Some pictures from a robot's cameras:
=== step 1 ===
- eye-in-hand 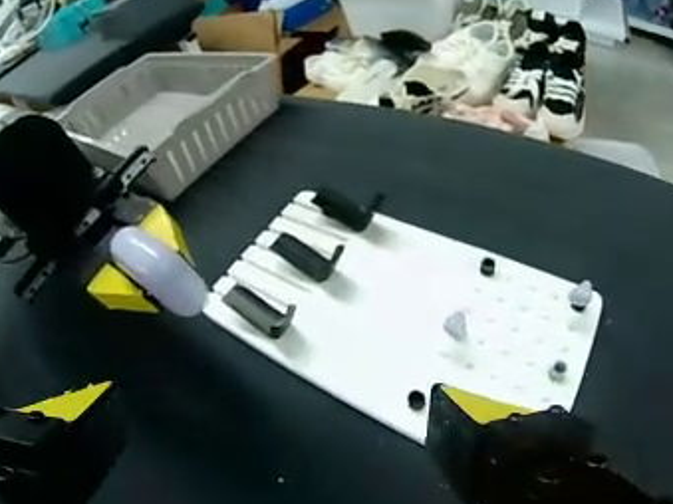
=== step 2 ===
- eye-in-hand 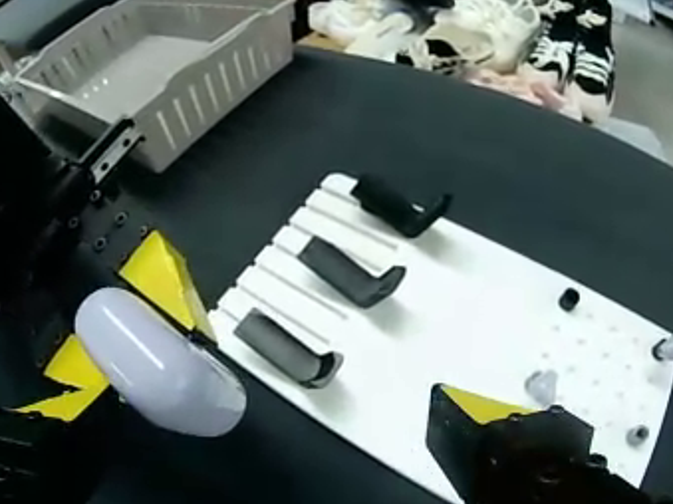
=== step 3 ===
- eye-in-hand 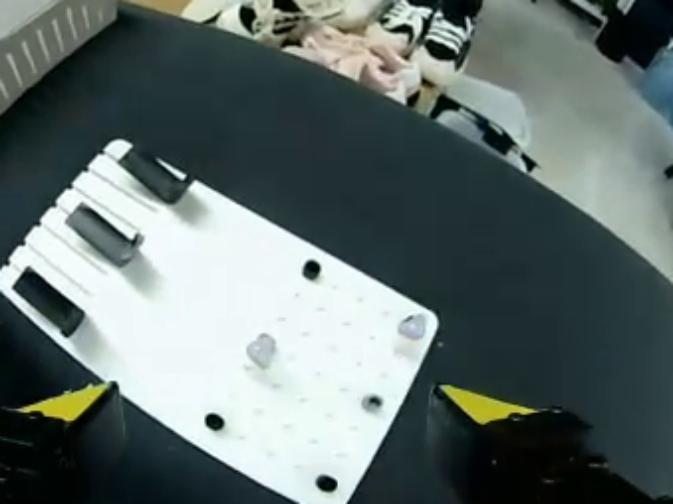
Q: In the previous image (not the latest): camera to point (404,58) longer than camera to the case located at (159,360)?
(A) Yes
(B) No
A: (A)
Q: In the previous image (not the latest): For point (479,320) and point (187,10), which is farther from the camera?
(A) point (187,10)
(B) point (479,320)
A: (A)
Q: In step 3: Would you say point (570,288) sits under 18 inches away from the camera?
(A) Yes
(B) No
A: (A)
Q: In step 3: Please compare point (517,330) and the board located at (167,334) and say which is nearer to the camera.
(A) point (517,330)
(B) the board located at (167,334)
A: (B)
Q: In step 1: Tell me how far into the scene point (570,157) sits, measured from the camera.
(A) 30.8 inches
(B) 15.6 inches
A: (B)
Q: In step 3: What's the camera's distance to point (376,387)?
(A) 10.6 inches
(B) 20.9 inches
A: (A)
